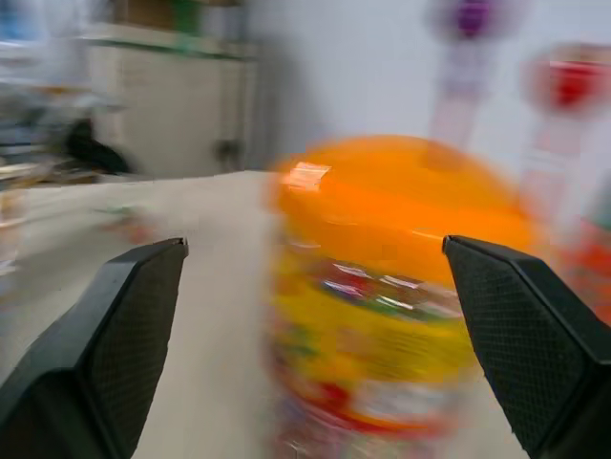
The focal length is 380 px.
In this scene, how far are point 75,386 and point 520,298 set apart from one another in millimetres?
77

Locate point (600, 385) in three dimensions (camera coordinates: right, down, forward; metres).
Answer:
(0.045, 0.023, 0.054)

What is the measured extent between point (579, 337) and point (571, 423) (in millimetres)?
14

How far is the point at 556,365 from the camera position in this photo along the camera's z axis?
61 mm

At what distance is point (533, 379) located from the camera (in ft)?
0.217

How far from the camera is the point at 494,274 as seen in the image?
0.079 m

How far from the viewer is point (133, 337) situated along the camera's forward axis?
0.226ft

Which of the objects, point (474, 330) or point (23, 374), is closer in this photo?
point (23, 374)

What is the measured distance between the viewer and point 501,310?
7.5cm

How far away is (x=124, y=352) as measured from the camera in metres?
0.066

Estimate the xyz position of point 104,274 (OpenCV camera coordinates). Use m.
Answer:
(-0.038, 0.009, 0.073)

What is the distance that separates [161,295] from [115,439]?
30 millimetres

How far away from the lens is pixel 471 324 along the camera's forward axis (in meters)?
0.088

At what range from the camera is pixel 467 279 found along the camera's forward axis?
91 millimetres

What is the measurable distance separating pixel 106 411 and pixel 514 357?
0.074m

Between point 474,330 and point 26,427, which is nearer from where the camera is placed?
point 26,427

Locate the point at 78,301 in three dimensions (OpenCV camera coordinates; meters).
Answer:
(-0.039, 0.013, 0.066)

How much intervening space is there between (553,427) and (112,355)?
75mm

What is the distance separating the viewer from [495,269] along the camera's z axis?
78 mm

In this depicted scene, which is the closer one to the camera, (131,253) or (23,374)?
(23,374)
